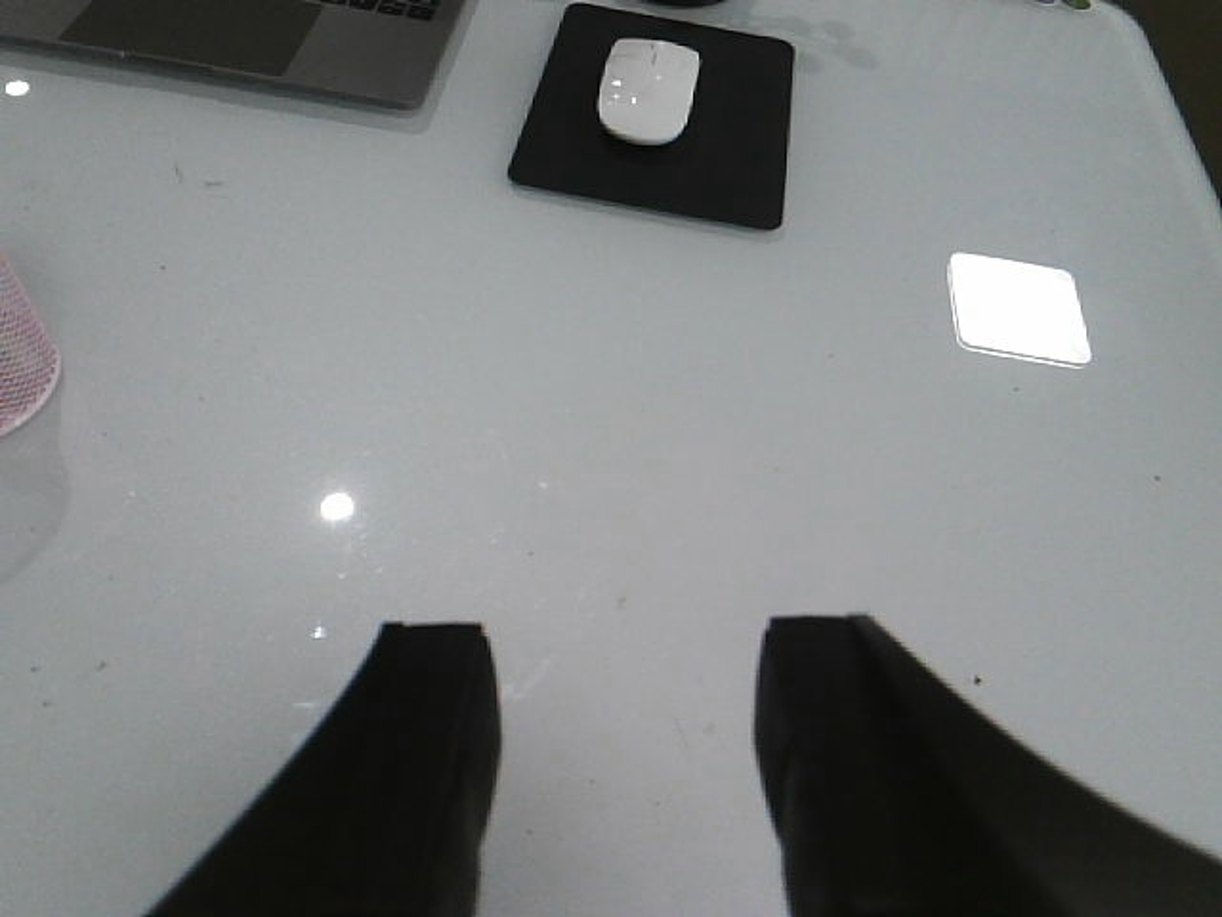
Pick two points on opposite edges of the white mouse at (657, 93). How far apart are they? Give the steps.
True size ≈ 5.8 cm
Endpoints: (599, 84), (692, 99)
Size in the image = sqrt((692 - 599)^2 + (99 - 84)^2) = 94 px
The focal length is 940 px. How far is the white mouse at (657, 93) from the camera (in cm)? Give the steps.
Depth = focal length * true size / size in the image = 940 * 5.8 / 94 = 58.0 cm
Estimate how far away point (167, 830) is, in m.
0.327
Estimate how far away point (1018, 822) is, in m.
0.074
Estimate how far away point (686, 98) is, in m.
0.582
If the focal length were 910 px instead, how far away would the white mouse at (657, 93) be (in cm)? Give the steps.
Depth = focal length * true size / size in the image = 910 * 5.8 / 94 = 56.1 cm
